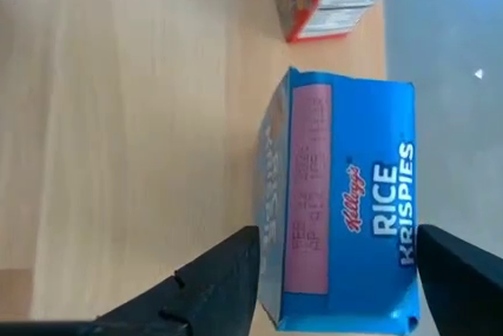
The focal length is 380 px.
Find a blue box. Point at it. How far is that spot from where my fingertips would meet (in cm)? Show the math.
Where the fingertips would meet: at (344, 240), depth ~ 10.9 cm
Blue box: at (337, 175), depth ~ 10.1 cm
Forward = object depth - fingertip depth = 10.1 - 10.9 = -0.8 cm
Right of the fingertips ~ -0.3 cm
Down from the fingertips ~ -1.8 cm
Straight-line distance = sqrt(forward**2 + right**2 + down**2) = sqrt((-0.8)**2 + (-0.3)**2 + (-1.8)**2) = 2.0 cm
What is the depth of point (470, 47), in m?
1.630
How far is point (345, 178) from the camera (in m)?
0.101
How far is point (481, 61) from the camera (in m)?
1.638
